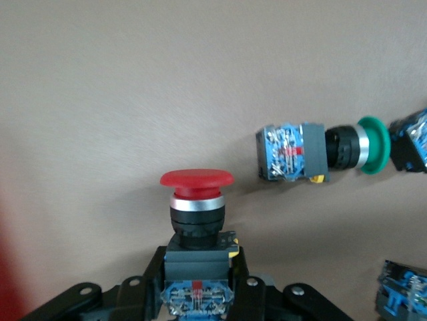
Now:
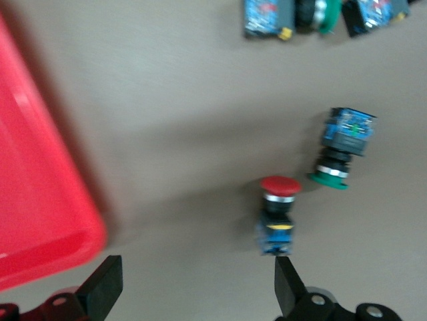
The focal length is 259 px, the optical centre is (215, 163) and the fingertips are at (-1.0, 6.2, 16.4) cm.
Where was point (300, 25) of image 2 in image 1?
[335, 166]
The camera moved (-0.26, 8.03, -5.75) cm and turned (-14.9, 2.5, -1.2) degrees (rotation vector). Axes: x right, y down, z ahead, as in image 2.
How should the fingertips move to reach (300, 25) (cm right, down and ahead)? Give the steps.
Match in image 1: (335, 166)
Lens distortion: small
Without the rotation = (335, 166) rotated by (14.9, -2.5, 1.2) degrees = (325, 100)
Parallax in y = 100 - 25 = 75 px
Pixels from centre = 100 - 163 = -63 px
Depth = (focal length * move down - pixels from centre * move ahead) / parallax = (259 * 8.03 - (-63) * (-5.75)) / 75 = (2079.77 - 362.25) / 75 = 1717.52 / 75 = 22.9 cm
Right of the camera = (x - centre x) * depth / focal length = (300 - 215) * 22.9 / 259 = 7.5 cm
Down from the camera = (y - centre y) * depth / focal length = (25 - 163) * 22.9 / 259 = -12.2 cm
From the fingertips = (right, down, depth) - fingertips = (7.5, -12.2, 22.9) - (-1.0, 6.2, 16.4) = (8.5, -18.4, 6.5) cm
Would closing now pinch that exact spot? no
